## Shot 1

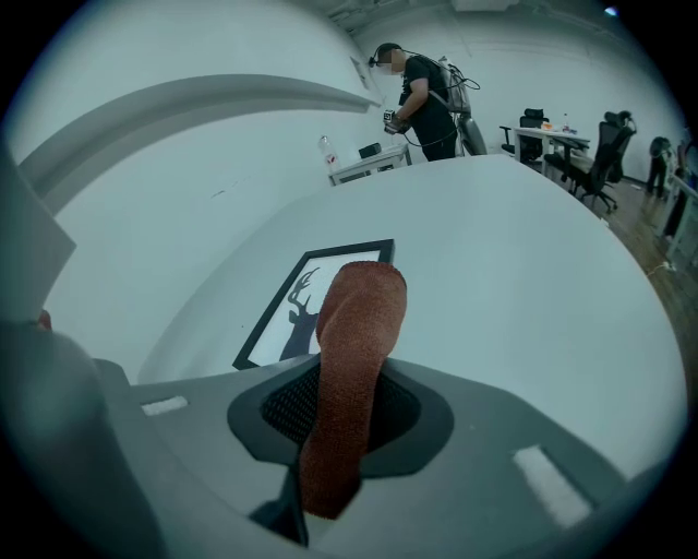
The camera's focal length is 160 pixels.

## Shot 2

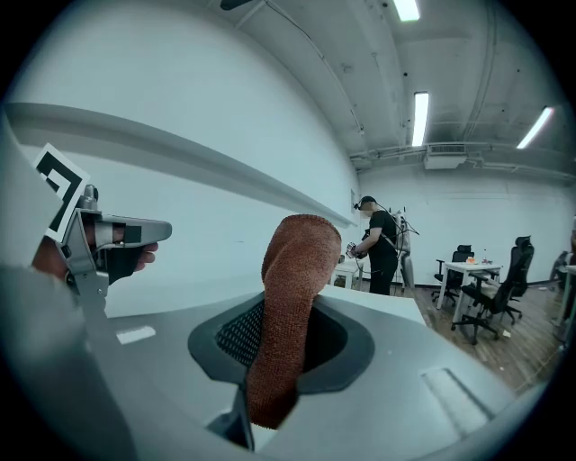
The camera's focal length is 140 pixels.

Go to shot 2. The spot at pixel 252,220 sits 100.7cm from the camera.
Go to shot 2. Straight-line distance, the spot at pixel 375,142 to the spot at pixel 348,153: 65.4cm.
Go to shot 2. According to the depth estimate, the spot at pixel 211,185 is 75.6cm from the camera.
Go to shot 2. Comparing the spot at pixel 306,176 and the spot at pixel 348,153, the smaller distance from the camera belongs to the spot at pixel 306,176.
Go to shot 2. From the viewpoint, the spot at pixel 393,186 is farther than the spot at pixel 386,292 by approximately 166.5cm.
